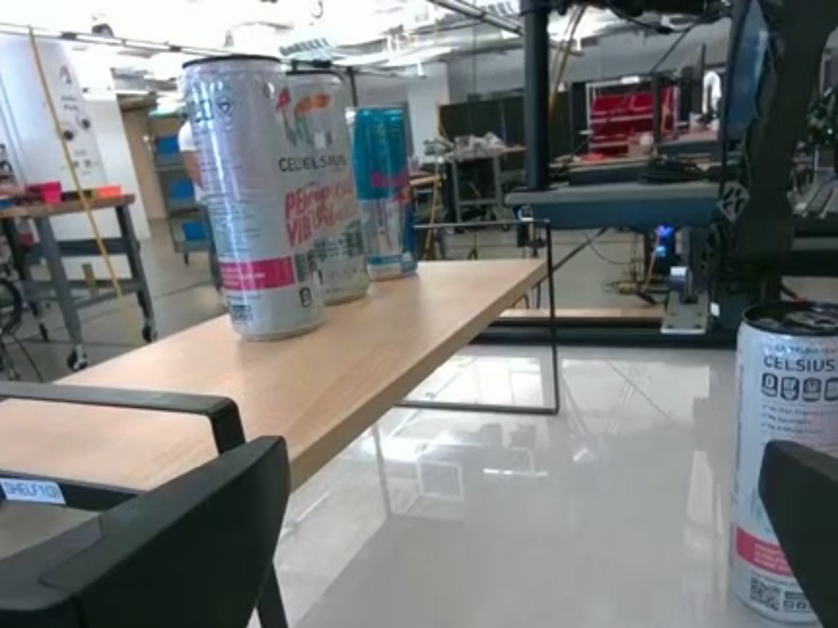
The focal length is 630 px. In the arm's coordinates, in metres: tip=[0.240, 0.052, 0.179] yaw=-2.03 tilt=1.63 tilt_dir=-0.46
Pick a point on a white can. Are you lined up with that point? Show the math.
White can: at (803, 339)
Going straight down, the gripper lands: below the picture
Offset right in the picture: about 0.133 m
Offset up in the picture: about 0.165 m
Picture right, in the arm's axes = (cos(yaw), sin(yaw)) = (cos(-2.03), sin(-2.03)) = (-0.443, -0.896)
Picture up, in the arm's axes = (-sin(yaw), cos(yaw)) = (0.896, -0.443)
Move = offset right * picture right + offset up * picture up = 0.133 * (-0.443, -0.896) + 0.165 * (0.896, -0.443) = (0.089, -0.192) m
New position = tip + move = (0.240, 0.052) + (0.089, -0.192) = (0.329, -0.140) m
Distance to move = sqrt(0.089^2 + (-0.192)^2) = 0.212 m
Lined up (within 0.02 m)? 0.212 >= 0.02, so no
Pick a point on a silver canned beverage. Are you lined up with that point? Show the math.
Silver canned beverage: at (267, 195)
Going straight down, the gripper lands: below the picture
Offset right in the picture: about -0.121 m
Offset up in the picture: about 0.264 m
Picture right, in the arm's axes = (cos(yaw), sin(yaw)) = (cos(-2.03), sin(-2.03)) = (-0.443, -0.896)
Picture up, in the arm's axes = (-sin(yaw), cos(yaw)) = (0.896, -0.443)
Move = offset right * picture right + offset up * picture up = -0.121 * (-0.443, -0.896) + 0.264 * (0.896, -0.443) = (0.290, -0.009) m
New position = tip + move = (0.240, 0.052) + (0.290, -0.009) = (0.530, 0.043) m
Distance to move = sqrt(0.290^2 + (-0.009)^2) = 0.290 m
Lined up (within 0.02 m)? 0.290 >= 0.02, so no
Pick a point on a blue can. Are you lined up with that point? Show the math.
Blue can: at (380, 156)
Going straight down, the gripper lands: below the picture
Offset right in the picture: about -0.077 m
Offset up in the picture: about 0.420 m
Picture right, in the arm's axes = (cos(yaw), sin(yaw)) = (cos(-2.03), sin(-2.03)) = (-0.443, -0.896)
Picture up, in the arm's axes = (-sin(yaw), cos(yaw)) = (0.896, -0.443)
Move = offset right * picture right + offset up * picture up = -0.077 * (-0.443, -0.896) + 0.420 * (0.896, -0.443) = (0.410, -0.117) m
New position = tip + move = (0.240, 0.052) + (0.410, -0.117) = (0.650, -0.065) m
Distance to move = sqrt(0.410^2 + (-0.117)^2) = 0.426 m
Lined up (within 0.02 m)? 0.426 >= 0.02, so no
